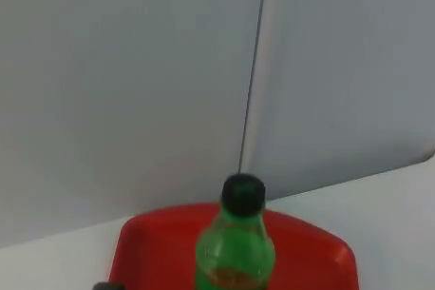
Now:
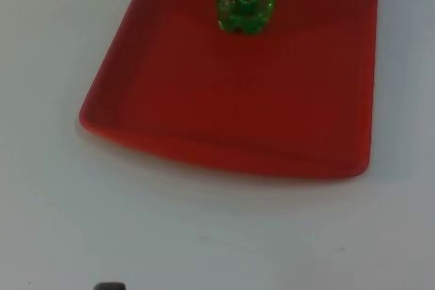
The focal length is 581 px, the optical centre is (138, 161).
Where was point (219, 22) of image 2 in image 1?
out of view
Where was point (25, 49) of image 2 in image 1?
out of view
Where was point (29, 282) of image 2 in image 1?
out of view
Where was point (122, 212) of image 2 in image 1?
out of view
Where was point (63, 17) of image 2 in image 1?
out of view
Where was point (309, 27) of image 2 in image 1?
out of view
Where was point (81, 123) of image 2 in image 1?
out of view
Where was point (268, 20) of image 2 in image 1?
out of view
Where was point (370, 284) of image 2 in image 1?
out of view
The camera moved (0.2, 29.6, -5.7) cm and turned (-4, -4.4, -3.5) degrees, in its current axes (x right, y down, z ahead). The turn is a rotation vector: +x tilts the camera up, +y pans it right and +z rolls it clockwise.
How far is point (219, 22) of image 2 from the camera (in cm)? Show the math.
Same point in image 1: out of view, so can't triangulate
Estimated depth ≈ 61.6 cm
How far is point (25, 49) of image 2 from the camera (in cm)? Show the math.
Same point in image 1: out of view, so can't triangulate
Estimated depth ≈ 61.2 cm
